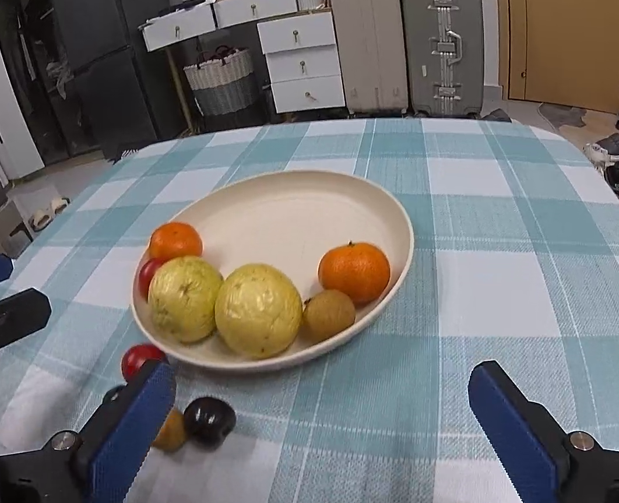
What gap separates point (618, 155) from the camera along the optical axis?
0.975 metres

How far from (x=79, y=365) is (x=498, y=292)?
308 mm

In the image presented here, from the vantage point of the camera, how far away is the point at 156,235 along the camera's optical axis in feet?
0.841

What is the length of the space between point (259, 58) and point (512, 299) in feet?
6.403

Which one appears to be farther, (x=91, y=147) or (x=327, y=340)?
(x=91, y=147)

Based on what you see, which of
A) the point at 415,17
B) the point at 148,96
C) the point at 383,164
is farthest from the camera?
the point at 148,96

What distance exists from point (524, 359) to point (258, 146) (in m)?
0.401

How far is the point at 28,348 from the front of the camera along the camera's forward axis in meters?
0.244

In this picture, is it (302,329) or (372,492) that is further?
(302,329)

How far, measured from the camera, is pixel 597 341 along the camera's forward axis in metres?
0.164

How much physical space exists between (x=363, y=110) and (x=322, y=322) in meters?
1.687

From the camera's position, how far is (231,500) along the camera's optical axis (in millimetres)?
142

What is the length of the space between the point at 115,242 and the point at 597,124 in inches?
90.78

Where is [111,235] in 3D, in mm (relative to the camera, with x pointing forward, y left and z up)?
(357, 223, 19)

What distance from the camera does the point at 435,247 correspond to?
0.256m

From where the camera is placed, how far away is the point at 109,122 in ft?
6.197

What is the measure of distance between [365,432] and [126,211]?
0.370 meters

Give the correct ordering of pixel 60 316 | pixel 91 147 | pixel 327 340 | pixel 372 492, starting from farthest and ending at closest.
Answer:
pixel 91 147 > pixel 60 316 > pixel 327 340 > pixel 372 492

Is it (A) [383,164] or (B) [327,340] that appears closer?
(B) [327,340]

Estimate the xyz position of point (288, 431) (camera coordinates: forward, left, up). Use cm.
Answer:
(16.9, 1.1, -9.3)

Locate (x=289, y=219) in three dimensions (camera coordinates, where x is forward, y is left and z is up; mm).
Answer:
(301, 17, 27)

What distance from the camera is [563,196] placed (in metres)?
0.276

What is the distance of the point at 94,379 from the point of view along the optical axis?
0.211 metres
